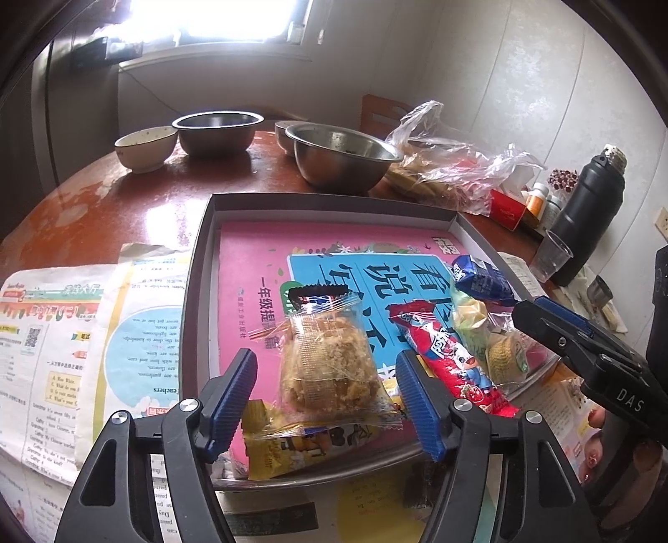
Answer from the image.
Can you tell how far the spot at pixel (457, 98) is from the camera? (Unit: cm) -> Estimated at 87.3 centimeters.
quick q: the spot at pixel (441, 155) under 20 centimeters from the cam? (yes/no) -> No.
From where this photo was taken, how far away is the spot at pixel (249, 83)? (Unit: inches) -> Looks like 34.4 inches.
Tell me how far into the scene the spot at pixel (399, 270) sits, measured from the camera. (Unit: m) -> The spot at pixel (399, 270) sits about 0.237 meters away.
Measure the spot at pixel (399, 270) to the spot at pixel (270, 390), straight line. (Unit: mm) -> It comes to 160 millimeters.
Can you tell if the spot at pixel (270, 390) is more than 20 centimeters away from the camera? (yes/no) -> No.
